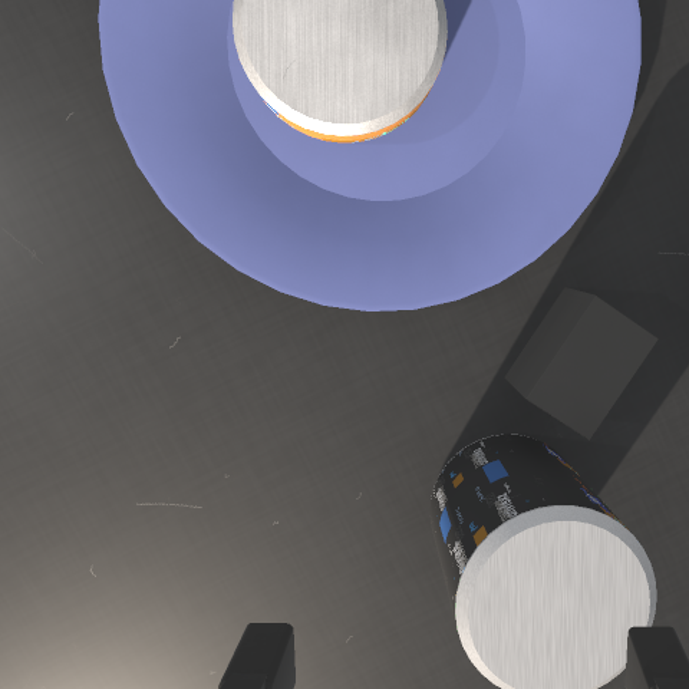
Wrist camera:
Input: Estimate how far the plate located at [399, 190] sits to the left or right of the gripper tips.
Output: The side offset from the fingertips to the plate works out to 2.8 centimeters to the left.
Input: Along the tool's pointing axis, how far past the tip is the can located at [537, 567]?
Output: Depth-wise, along the approach, the can located at [537, 567] lies in front of the fingers by 14.8 centimeters.
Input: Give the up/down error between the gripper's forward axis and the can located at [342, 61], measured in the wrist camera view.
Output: In the wrist view, the vertical jog that puts the tool tip in line with the can located at [342, 61] is 11.5 centimeters up.
